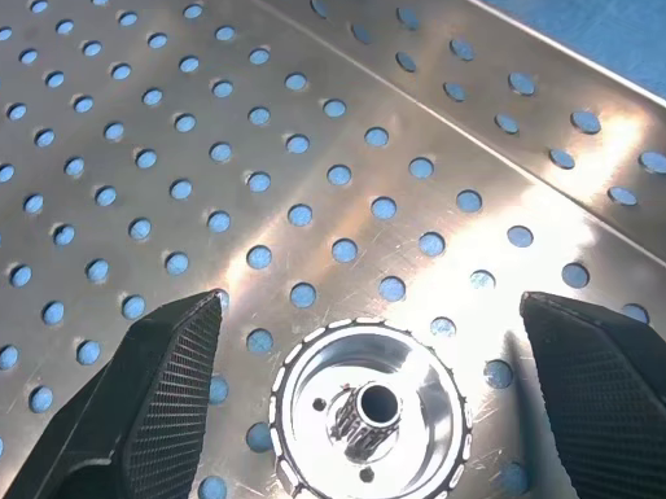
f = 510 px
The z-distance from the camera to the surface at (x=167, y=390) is 7.3 cm.
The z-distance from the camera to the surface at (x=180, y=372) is 7.9 cm.
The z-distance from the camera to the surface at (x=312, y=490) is 10.0 cm.
